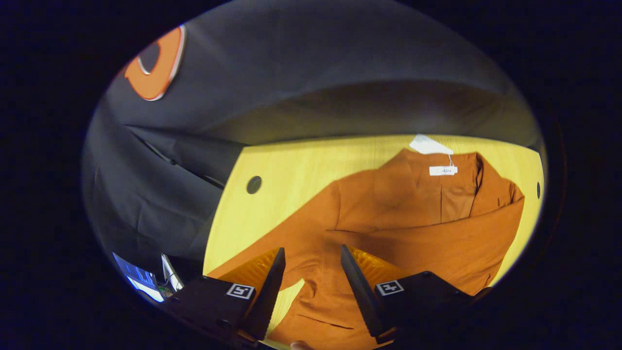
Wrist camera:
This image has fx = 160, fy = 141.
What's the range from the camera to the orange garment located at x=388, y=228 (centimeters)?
Somewhere near 20.3 cm.
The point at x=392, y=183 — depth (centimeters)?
The depth is 23.0 cm.
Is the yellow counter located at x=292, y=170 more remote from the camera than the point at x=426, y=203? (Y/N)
Y
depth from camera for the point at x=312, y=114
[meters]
About 0.241 m.
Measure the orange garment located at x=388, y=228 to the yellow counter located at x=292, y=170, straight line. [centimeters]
About 24.7 cm, straight-line.
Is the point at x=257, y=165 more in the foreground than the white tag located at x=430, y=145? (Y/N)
N
